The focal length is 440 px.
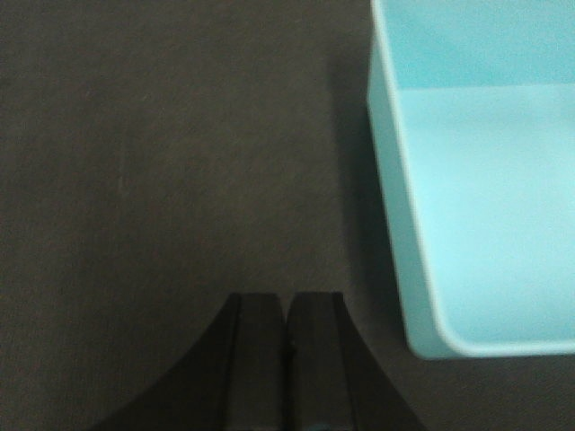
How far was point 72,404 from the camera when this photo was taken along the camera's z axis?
0.933 ft

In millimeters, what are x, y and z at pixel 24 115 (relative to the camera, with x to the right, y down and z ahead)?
(-221, -71, 392)

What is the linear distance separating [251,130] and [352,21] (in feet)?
0.53

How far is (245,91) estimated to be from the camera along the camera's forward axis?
399mm

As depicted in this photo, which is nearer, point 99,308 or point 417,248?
point 417,248

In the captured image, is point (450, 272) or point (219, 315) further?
point (450, 272)

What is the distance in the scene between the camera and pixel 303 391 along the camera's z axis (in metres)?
0.07

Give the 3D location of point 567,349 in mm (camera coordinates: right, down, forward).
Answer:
(129, 68, 198)

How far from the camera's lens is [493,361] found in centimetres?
28.7

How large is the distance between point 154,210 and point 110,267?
52mm

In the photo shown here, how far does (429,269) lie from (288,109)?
0.709 feet

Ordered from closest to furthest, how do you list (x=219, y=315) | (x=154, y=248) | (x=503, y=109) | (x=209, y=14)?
(x=219, y=315), (x=154, y=248), (x=503, y=109), (x=209, y=14)

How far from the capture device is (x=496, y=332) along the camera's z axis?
0.30 metres

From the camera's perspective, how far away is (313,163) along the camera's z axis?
36.1 centimetres

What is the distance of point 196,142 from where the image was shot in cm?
37.3

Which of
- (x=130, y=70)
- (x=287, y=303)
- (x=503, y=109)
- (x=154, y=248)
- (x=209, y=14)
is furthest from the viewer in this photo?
(x=209, y=14)

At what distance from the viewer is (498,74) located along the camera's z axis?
362mm

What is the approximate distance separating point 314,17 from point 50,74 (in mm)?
256

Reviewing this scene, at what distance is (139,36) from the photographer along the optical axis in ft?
1.42

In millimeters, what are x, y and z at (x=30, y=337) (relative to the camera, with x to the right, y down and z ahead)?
(-167, 95, 303)

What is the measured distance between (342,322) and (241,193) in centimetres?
25.9
